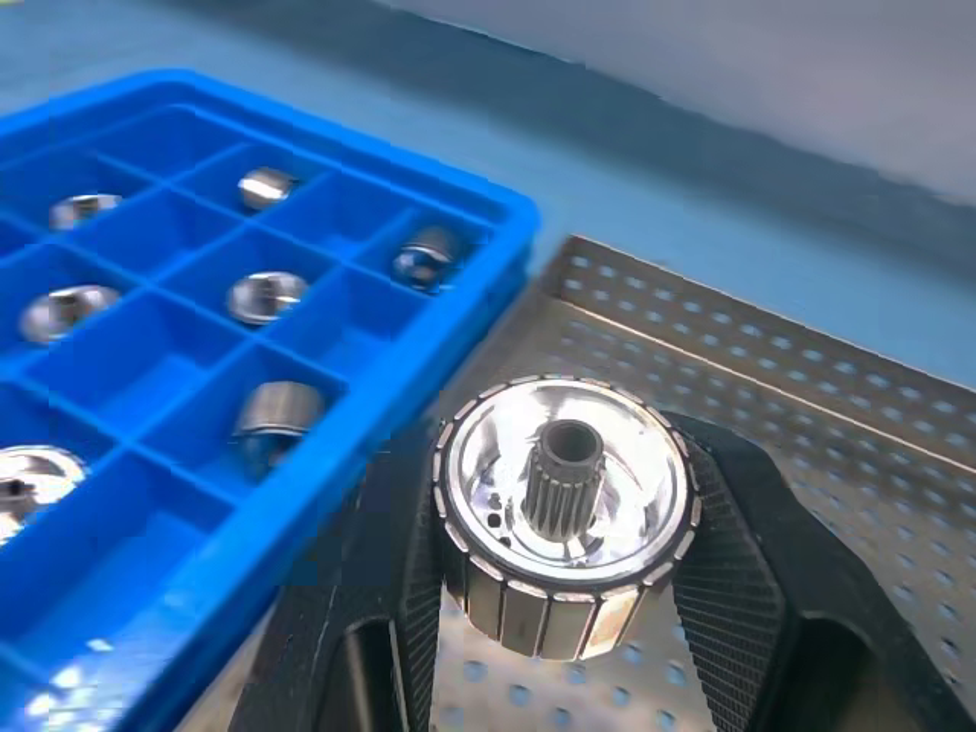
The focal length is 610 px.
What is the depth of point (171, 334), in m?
0.256
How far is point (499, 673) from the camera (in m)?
0.192
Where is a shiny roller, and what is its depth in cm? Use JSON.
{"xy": [566, 511], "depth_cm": 7.4}
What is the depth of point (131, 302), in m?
0.237
